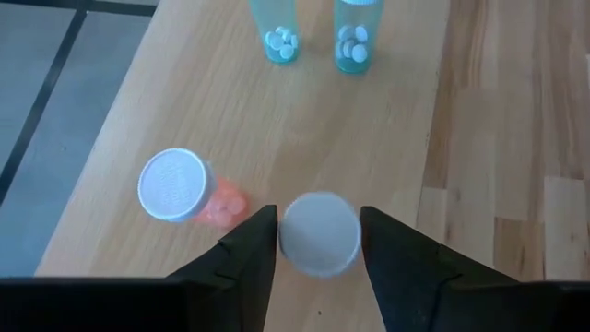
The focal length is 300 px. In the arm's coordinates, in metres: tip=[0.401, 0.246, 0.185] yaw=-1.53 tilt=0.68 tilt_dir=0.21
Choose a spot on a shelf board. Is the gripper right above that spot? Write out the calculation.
Shelf board: at (369, 138)
Spot straight below the gripper: (324, 220)
Offset right in the picture ≈ 0.024 m
Offset up in the picture ≈ 0.052 m
Picture right, in the arm's axes = (cos(yaw), sin(yaw)) = (cos(-1.53), sin(-1.53)) = (0.041, -0.999)
Picture up, in the arm's axes = (-sin(yaw), cos(yaw)) = (0.999, 0.041)
Move = offset right * picture right + offset up * picture up = 0.024 * (0.041, -0.999) + 0.052 * (0.999, 0.041) = (0.053, -0.022) m
Target = tip + move = (0.401, 0.246) + (0.053, -0.022) = (0.454, 0.224) m
Distance to move = sqrt(0.053^2 + (-0.022)^2) = 0.057 m
Lined up (within 0.02 m)? 0.057 >= 0.02, so no
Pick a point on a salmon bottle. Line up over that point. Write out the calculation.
Salmon bottle: at (172, 185)
Spot straight below the gripper: (324, 220)
Offset right in the picture ≈ -0.054 m
Offset up in the picture ≈ 0.011 m
Picture right, in the arm's axes = (cos(yaw), sin(yaw)) = (cos(-1.53), sin(-1.53)) = (0.041, -0.999)
Picture up, in the arm's axes = (-sin(yaw), cos(yaw)) = (0.999, 0.041)
Move = offset right * picture right + offset up * picture up = -0.054 * (0.041, -0.999) + 0.011 * (0.999, 0.041) = (0.009, 0.054) m
Target = tip + move = (0.401, 0.246) + (0.009, 0.054) = (0.410, 0.300) m
Distance to move = sqrt(0.009^2 + 0.054^2) = 0.055 m
Lined up before moving (within 0.02 m)? 0.055 >= 0.02, so no
